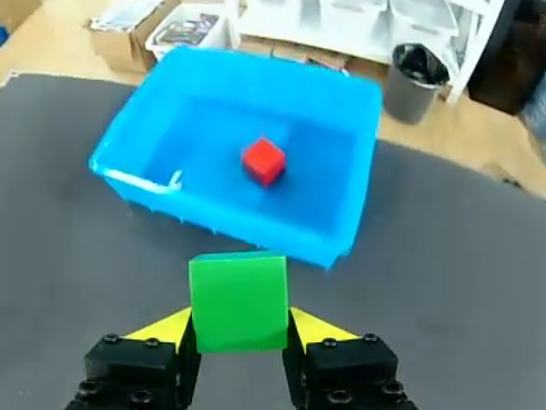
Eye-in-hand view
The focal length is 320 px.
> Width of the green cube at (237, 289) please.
About 3.2cm, judging by the image.
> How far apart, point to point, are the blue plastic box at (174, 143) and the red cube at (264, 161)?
About 11.4cm.
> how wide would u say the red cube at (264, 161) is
Best guess: 3.8cm.
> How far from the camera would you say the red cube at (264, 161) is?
27.9cm.
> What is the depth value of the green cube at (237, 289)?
The camera is 10.1cm from the green cube at (237, 289).
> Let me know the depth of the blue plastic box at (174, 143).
It's about 33.5cm away.
